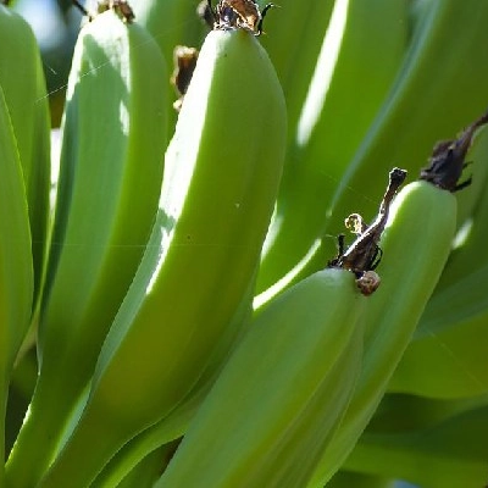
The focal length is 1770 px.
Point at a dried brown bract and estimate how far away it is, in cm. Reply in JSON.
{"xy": [367, 239], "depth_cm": 55.9}
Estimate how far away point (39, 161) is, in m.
0.676
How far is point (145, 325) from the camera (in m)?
0.565
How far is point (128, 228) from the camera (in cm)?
62.5
